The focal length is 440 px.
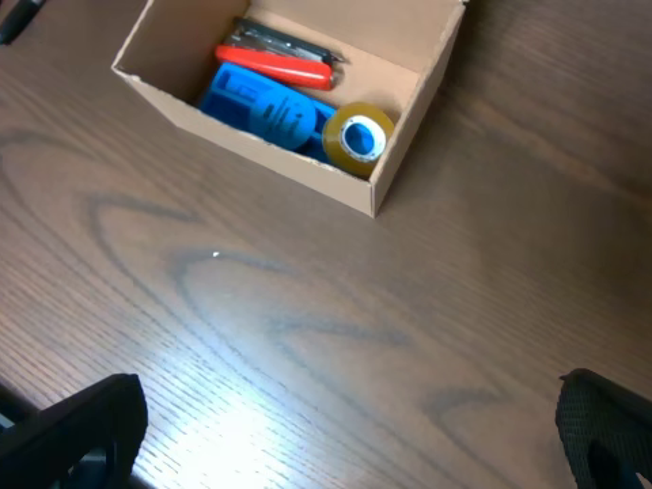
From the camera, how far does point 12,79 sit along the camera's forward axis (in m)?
0.414

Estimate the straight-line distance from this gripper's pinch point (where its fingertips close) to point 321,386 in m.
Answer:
0.264

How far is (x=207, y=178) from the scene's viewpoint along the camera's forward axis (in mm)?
381

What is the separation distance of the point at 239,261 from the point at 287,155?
0.125 metres

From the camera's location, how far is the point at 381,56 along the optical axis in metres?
0.373

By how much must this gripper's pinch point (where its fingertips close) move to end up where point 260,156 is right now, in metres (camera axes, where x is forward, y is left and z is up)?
(0.238, 0.053, 0.100)

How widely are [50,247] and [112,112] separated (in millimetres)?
130

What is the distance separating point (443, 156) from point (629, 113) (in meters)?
0.158

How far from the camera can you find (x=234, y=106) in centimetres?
36.2

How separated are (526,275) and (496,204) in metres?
0.061

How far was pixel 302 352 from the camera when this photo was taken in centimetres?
35.2

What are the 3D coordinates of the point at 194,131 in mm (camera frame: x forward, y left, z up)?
(373, 109, 95)

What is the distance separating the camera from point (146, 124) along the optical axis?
0.394m

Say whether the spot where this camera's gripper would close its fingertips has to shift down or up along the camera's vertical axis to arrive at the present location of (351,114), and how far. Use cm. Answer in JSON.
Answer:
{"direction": "up", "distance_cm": 13.4}

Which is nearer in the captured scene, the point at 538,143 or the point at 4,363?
the point at 538,143

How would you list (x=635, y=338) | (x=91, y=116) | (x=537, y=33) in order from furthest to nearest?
1. (x=91, y=116)
2. (x=537, y=33)
3. (x=635, y=338)

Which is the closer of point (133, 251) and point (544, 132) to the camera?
point (544, 132)

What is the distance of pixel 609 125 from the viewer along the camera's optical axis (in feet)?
1.148

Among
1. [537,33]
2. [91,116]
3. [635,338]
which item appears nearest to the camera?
[635,338]

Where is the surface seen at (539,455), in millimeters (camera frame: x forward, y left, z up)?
(322, -161, -159)

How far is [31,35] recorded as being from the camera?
418mm

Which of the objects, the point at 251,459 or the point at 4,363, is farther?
the point at 4,363

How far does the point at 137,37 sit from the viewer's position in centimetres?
29.5

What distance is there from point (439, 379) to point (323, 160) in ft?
0.633

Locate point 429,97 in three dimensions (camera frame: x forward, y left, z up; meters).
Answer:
(0.333, -0.080, 0.113)

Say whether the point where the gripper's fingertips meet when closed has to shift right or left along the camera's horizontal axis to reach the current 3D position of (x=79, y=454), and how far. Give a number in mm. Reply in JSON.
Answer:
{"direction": "left", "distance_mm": 47}

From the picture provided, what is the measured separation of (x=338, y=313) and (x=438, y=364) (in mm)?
87
